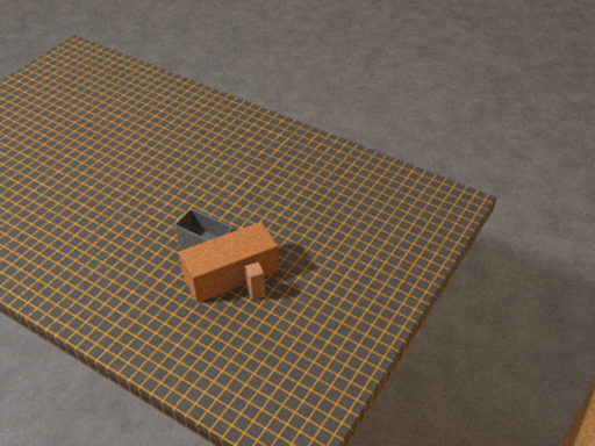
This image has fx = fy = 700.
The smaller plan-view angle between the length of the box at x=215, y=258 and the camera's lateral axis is 27°.
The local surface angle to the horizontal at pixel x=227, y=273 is 90°.
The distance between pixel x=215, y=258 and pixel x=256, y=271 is 6 cm.
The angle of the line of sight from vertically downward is 44°.
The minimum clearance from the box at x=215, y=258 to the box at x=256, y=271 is 1 cm.
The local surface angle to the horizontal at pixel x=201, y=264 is 0°.
